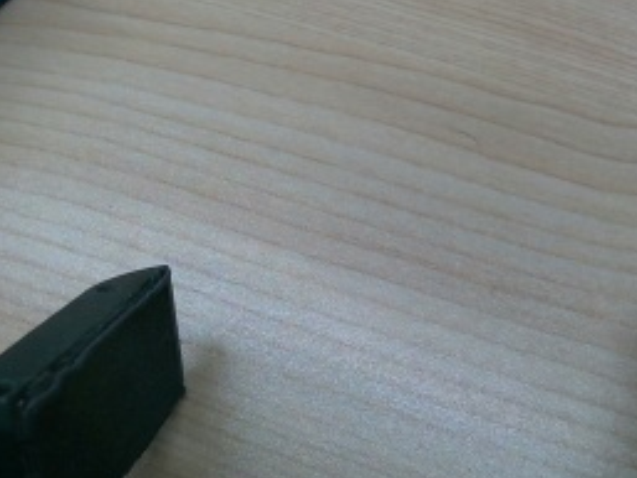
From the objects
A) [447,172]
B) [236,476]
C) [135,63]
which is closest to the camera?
[236,476]

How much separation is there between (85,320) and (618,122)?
4.43 inches

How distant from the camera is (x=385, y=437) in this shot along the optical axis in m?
0.09

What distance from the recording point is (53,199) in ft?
0.40

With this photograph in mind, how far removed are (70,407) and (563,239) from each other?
89mm

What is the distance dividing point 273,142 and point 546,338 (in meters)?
0.07

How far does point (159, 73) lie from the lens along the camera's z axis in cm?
13.8

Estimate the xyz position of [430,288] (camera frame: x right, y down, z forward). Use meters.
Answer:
(0.022, 0.010, 0.103)

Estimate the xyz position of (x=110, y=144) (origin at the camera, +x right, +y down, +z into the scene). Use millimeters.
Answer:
(-46, -21, 129)

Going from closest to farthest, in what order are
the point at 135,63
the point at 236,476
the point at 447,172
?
the point at 236,476 < the point at 447,172 < the point at 135,63

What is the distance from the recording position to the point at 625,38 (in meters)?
0.13

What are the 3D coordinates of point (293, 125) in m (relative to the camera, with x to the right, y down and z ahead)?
(-0.005, -0.026, 0.125)

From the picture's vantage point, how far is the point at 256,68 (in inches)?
5.31

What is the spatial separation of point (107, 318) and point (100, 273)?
0.05 metres

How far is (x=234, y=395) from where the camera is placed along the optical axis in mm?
98

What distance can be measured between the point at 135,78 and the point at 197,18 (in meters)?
0.02

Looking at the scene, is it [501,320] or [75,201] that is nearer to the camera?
[501,320]

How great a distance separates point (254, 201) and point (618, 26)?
0.10 m

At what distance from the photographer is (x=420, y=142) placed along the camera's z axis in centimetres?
11.9

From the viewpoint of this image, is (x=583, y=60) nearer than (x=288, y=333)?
No

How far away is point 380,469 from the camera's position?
0.291 feet

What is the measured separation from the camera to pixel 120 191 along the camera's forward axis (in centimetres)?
12.2
